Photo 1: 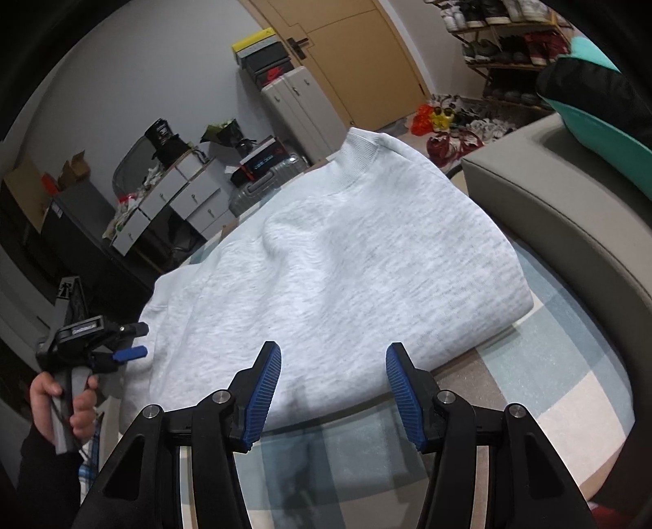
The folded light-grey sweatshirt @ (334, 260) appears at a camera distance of 21.2 cm.
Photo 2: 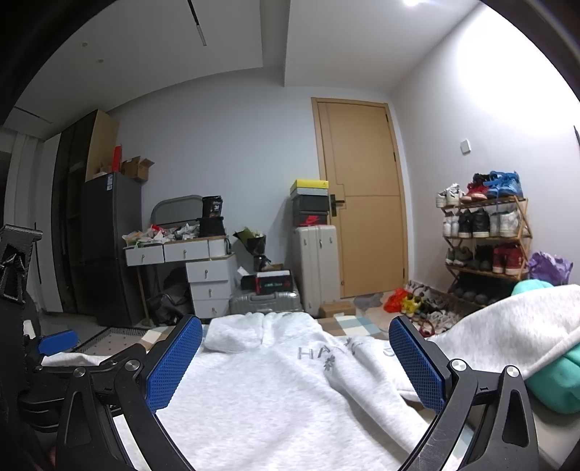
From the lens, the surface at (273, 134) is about 189.4 cm away.
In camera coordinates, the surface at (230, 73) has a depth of 176.7 cm.
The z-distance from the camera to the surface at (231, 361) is 42.9 cm.
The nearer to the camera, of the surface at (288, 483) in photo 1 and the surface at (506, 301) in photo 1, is the surface at (506, 301) in photo 1.
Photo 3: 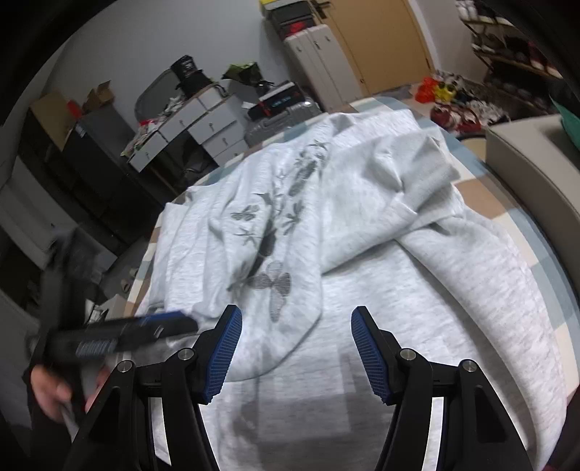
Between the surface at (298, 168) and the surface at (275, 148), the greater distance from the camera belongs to the surface at (275, 148).
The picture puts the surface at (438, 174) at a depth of 13.9 cm.
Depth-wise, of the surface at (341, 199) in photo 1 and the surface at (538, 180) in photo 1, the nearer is the surface at (538, 180) in photo 1.
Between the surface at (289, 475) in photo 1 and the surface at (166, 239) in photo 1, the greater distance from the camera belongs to the surface at (166, 239) in photo 1.
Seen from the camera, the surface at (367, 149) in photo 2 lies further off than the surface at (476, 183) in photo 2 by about 100.1 cm.
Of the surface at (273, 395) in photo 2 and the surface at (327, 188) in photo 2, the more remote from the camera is the surface at (327, 188) in photo 2.
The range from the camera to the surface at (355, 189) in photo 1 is 26.2 cm.
